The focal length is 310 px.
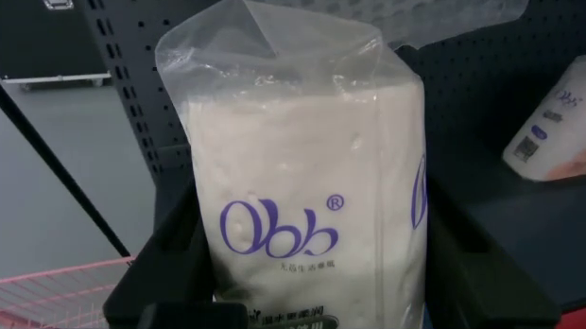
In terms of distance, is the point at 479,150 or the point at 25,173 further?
the point at 25,173

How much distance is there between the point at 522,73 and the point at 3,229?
1.992 metres

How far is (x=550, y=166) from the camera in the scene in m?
0.456

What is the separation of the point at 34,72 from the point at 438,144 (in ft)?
7.893

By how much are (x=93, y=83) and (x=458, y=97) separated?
225.0 cm

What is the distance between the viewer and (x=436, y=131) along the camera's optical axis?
54.7 cm

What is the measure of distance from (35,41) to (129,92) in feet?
6.817

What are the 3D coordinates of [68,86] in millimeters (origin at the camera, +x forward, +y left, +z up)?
(2033, 1475, 511)

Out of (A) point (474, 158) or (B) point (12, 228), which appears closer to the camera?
(A) point (474, 158)

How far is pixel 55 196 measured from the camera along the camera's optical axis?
156.5 centimetres

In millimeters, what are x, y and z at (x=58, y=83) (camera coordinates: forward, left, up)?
(2009, 1525, 524)

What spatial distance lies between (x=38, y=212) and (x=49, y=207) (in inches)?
1.89

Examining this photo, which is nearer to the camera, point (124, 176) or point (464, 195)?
point (464, 195)

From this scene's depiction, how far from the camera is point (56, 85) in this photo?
6.617 ft

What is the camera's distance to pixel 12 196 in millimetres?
1550

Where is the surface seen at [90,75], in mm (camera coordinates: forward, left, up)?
(2033, 1329, 584)

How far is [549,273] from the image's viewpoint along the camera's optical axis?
1.203 ft

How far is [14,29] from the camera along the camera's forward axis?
5.846 ft

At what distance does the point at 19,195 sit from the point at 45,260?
46.4 cm

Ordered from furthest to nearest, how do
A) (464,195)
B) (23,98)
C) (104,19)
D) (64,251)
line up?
(23,98)
(64,251)
(464,195)
(104,19)

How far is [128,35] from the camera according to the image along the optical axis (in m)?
0.339

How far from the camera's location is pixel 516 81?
1.721 ft

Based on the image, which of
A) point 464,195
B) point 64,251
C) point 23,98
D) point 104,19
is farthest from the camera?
point 23,98
